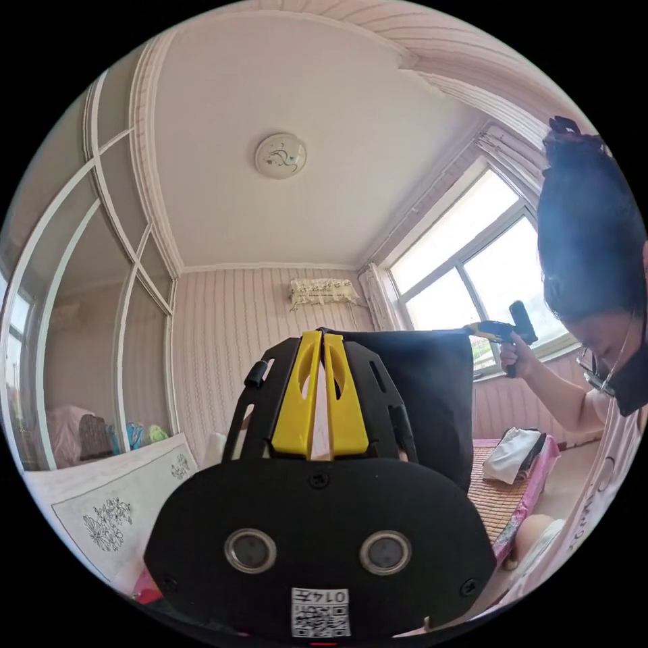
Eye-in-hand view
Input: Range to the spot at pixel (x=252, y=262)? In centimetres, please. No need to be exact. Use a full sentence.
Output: In camera coordinates, the spot at pixel (x=252, y=262) has a depth of 314 cm.
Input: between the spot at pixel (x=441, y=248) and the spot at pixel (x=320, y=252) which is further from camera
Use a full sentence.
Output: Depth comparison of the spot at pixel (x=441, y=248) and the spot at pixel (x=320, y=252): the farther is the spot at pixel (x=320, y=252).
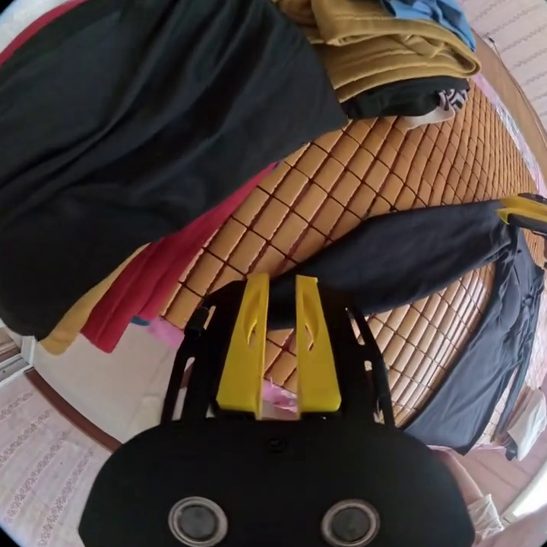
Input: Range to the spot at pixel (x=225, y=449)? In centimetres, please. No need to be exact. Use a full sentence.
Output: In camera coordinates, the spot at pixel (x=225, y=449) has a depth of 4 cm.
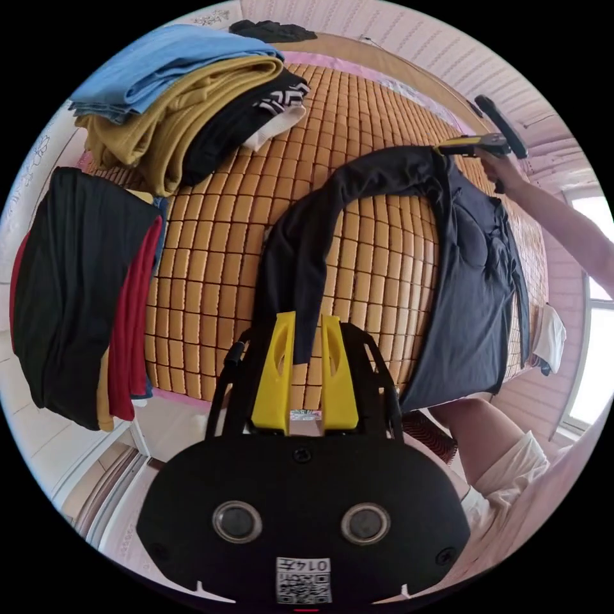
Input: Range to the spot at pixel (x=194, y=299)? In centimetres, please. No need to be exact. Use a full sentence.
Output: In camera coordinates, the spot at pixel (x=194, y=299) has a depth of 22 cm.
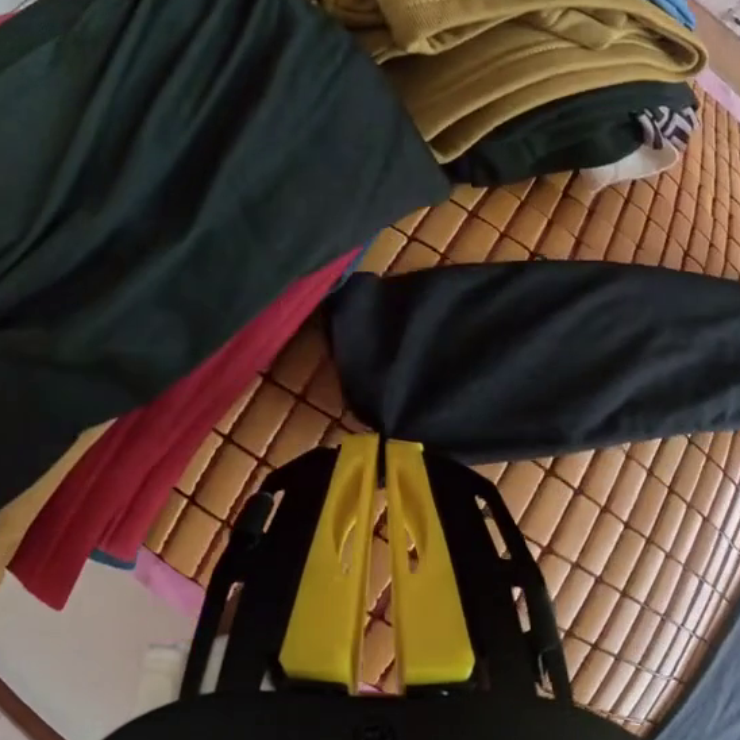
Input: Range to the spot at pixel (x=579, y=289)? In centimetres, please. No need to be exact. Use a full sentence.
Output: In camera coordinates, the spot at pixel (x=579, y=289) has a depth of 22 cm.
